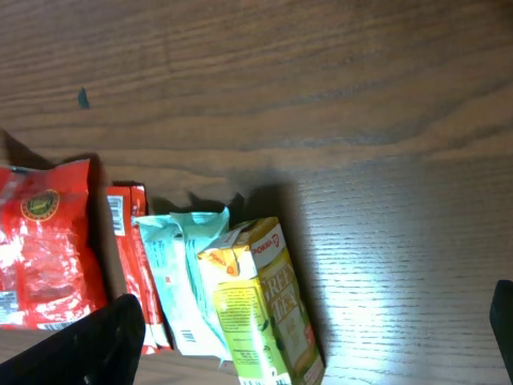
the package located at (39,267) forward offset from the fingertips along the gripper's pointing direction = 16 cm
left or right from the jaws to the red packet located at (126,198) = left
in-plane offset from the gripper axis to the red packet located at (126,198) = left 15 cm and down 5 cm
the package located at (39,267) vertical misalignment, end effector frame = down 10 cm
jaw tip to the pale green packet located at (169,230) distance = 19 cm
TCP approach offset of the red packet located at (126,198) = 18 cm
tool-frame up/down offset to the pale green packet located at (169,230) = down 6 cm
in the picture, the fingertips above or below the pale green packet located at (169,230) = below
